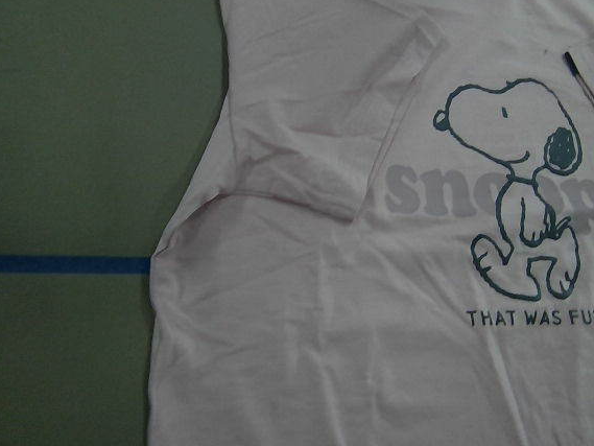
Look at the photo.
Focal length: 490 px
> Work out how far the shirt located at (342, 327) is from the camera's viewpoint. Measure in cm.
29.4 cm
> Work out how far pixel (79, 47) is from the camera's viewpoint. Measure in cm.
30.6 cm
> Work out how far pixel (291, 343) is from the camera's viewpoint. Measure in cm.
28.6 cm
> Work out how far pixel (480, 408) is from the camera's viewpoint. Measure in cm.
29.8 cm
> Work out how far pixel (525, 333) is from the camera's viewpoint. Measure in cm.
31.6 cm
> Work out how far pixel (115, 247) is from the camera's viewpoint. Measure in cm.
28.2 cm
